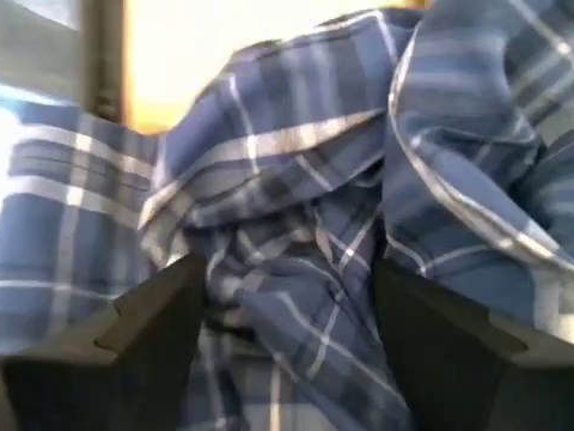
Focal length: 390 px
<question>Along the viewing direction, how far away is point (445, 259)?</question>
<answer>Its depth is about 10.0 centimetres.</answer>
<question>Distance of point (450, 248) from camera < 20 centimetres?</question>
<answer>yes</answer>
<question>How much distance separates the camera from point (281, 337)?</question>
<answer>That's 10.3 centimetres.</answer>
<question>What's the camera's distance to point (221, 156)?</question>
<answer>Roughly 11.2 centimetres from the viewpoint.</answer>
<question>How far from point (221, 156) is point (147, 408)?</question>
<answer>My estimate is 6.9 centimetres.</answer>
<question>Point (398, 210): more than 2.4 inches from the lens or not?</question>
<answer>yes</answer>
